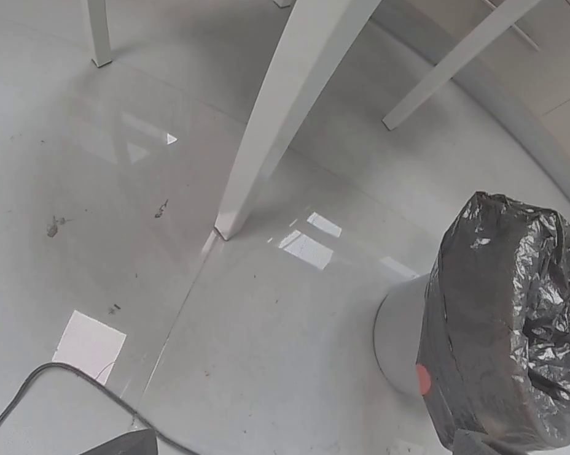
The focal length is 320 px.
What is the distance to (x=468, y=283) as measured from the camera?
0.25m

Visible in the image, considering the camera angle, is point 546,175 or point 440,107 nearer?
point 440,107

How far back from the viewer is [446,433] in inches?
10.13

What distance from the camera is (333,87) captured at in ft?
1.83

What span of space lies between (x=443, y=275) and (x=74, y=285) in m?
0.41

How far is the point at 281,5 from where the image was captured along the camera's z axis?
0.59m

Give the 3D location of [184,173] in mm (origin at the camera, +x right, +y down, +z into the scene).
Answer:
(-133, -75, 420)

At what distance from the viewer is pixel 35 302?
1.020 ft

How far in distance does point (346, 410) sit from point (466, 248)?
0.895 ft

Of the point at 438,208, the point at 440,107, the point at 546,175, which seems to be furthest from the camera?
the point at 546,175

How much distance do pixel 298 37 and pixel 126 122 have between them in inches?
13.99

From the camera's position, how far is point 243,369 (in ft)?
1.19

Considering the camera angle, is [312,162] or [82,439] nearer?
[82,439]

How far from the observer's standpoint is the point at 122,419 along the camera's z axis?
0.30 metres

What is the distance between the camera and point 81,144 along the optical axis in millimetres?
387

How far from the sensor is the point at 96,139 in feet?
1.30

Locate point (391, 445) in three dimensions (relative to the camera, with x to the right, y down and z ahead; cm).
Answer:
(15.9, 31.9, 38.5)

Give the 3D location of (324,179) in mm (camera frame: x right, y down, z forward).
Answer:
(59, -74, 486)

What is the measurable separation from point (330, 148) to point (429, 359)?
1.159 feet

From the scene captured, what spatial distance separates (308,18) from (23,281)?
0.40 metres

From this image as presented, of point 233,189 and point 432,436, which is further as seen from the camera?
point 432,436

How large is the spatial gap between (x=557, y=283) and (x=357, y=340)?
0.27 metres

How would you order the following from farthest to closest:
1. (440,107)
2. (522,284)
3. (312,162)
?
(440,107), (312,162), (522,284)
